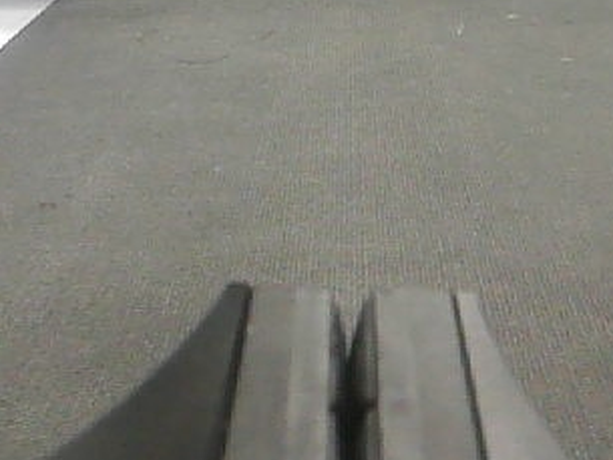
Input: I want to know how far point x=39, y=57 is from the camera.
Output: 75.4 centimetres
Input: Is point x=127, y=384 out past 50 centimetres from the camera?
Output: No
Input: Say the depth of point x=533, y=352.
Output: 37.1 centimetres
